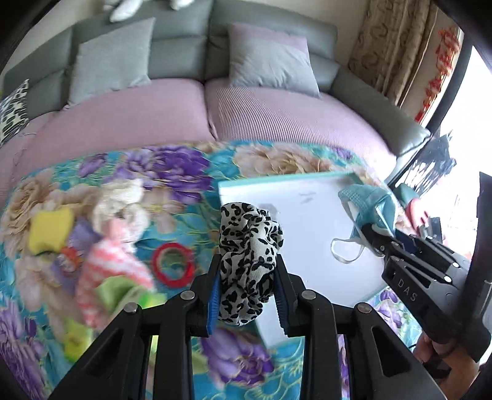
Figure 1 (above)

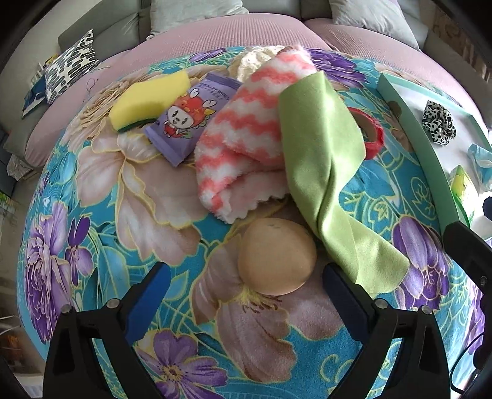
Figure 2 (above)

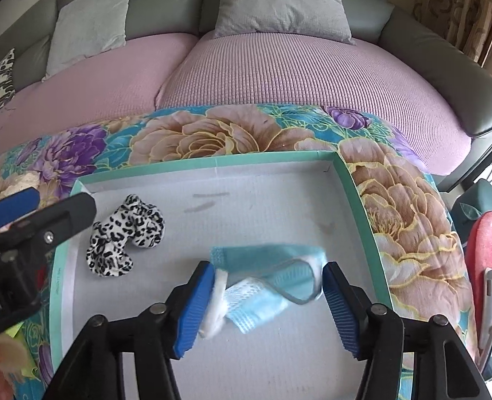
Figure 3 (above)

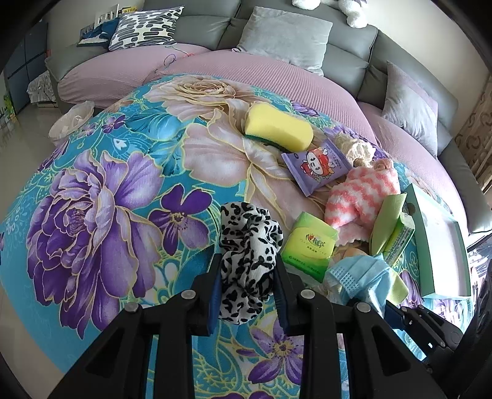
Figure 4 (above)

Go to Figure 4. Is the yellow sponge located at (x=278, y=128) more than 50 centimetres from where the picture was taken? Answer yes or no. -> no
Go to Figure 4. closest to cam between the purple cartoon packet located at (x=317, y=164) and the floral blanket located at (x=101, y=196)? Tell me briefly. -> The floral blanket, by the look of it.
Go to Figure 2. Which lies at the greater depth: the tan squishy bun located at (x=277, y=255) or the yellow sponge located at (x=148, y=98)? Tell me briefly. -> My answer is the yellow sponge.
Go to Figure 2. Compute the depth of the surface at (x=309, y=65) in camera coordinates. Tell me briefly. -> Estimated at 8.6 centimetres.
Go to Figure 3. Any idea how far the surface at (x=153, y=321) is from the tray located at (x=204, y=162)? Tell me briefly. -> About 16.3 centimetres.
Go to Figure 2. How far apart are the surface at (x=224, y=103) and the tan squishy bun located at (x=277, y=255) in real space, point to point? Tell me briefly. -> About 13.6 centimetres, straight-line.
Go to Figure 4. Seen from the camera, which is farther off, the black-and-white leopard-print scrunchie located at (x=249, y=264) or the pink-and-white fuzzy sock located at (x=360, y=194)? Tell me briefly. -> It's the pink-and-white fuzzy sock.
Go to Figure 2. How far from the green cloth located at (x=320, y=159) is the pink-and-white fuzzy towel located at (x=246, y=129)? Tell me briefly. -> Roughly 4.6 centimetres in a straight line.
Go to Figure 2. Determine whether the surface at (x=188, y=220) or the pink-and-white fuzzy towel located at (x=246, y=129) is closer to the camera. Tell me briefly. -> Looks like the pink-and-white fuzzy towel located at (x=246, y=129).
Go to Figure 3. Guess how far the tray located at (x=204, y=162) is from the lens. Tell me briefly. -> The tray located at (x=204, y=162) sits about 21.0 centimetres away.
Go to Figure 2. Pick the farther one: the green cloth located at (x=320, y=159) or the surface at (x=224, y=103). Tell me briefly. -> The surface at (x=224, y=103).
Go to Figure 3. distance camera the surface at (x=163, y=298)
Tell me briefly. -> About 16.6 centimetres from the camera.
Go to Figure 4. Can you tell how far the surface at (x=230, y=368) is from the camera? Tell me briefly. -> 11.4 centimetres.
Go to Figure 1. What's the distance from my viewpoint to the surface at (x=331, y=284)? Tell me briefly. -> Its depth is about 23.9 centimetres.
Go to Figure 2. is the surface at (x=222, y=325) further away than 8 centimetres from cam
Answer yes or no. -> yes
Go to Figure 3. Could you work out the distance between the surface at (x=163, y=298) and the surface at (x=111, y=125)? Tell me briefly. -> Close to 27.6 centimetres.
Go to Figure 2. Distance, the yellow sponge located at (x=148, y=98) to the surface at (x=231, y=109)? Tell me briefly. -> That's roughly 12.5 centimetres.
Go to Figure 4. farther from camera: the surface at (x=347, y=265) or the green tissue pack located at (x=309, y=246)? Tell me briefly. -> The green tissue pack located at (x=309, y=246) is deeper.
